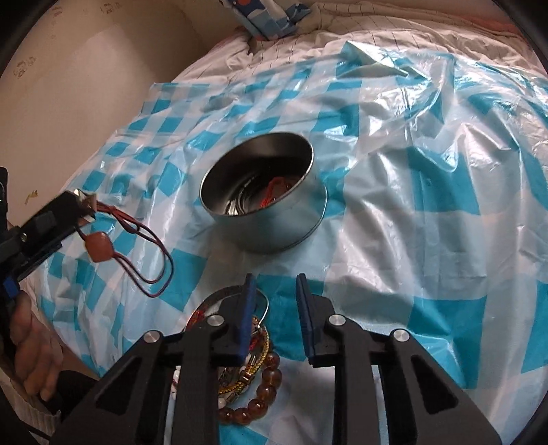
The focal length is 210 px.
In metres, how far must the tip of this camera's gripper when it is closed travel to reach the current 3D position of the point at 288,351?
0.04

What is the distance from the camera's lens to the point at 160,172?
0.34 meters

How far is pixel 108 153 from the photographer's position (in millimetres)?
393

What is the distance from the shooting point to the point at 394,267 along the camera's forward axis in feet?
0.37

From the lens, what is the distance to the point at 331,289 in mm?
125

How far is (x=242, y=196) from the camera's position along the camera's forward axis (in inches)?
7.55

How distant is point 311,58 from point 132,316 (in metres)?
0.61

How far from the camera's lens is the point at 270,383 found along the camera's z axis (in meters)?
0.10

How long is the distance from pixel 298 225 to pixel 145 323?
0.555 ft

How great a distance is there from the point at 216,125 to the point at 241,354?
0.40 meters

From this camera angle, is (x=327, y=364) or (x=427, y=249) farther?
(x=427, y=249)

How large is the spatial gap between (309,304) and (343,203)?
0.10m

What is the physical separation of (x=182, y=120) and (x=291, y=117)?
358 mm

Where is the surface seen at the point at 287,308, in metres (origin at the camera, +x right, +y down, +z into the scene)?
(0.008, 0.053, 0.135)

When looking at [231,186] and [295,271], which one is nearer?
[295,271]

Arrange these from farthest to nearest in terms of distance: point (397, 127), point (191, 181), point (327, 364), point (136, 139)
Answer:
1. point (136, 139)
2. point (191, 181)
3. point (397, 127)
4. point (327, 364)

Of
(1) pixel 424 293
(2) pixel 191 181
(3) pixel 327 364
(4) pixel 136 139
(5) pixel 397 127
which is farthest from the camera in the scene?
(4) pixel 136 139

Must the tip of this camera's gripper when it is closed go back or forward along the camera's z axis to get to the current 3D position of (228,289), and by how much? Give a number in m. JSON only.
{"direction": "forward", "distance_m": 0.027}

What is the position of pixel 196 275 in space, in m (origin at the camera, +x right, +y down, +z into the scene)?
(-0.072, 0.042, 0.181)

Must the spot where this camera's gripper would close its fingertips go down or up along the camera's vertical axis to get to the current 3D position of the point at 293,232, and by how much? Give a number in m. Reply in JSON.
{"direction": "up", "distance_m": 0.035}

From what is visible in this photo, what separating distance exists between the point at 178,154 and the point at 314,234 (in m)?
0.27

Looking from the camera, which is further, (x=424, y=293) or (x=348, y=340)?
(x=424, y=293)

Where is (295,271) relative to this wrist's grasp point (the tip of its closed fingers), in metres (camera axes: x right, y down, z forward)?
(0.013, -0.007, 0.017)

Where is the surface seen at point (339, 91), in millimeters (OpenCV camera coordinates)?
(95, -205, 252)

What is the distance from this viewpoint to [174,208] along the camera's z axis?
0.24 meters

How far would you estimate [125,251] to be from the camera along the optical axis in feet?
0.90

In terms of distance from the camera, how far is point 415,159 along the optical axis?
12.7 cm
